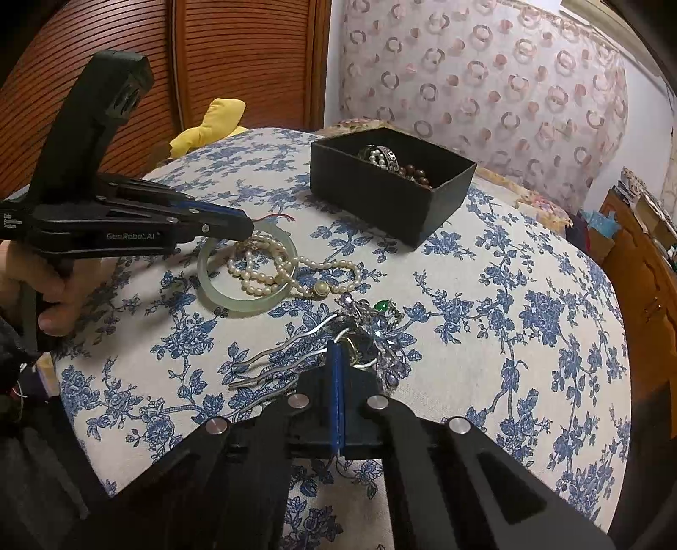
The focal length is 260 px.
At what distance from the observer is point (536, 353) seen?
5.94 inches

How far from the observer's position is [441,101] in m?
1.48

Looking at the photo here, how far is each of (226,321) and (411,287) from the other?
13.1cm

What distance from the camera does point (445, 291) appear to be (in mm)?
185

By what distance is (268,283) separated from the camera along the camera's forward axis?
176 mm

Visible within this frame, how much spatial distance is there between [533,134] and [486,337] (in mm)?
2039

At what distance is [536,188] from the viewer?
147.2 cm

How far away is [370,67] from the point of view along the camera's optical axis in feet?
5.09

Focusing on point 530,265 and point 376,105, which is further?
point 376,105

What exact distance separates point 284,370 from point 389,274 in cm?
10.4

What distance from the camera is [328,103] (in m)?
1.91

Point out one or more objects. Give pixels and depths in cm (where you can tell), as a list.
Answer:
- pale green jade bangle (237, 303)
- black box (389, 186): 19.3 cm
- pearl strand (271, 271)
- green stone (382, 306): 16.9 cm
- yellow plush toy (212, 127): 52.4 cm

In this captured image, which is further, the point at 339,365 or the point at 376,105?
the point at 376,105

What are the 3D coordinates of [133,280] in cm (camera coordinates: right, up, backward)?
(-17.2, 0.4, -17.1)

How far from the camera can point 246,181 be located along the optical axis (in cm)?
27.9

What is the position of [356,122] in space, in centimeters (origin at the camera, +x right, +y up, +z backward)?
(10.3, 89.7, -122.4)

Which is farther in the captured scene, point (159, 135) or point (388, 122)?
point (388, 122)

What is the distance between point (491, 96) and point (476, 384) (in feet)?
6.78
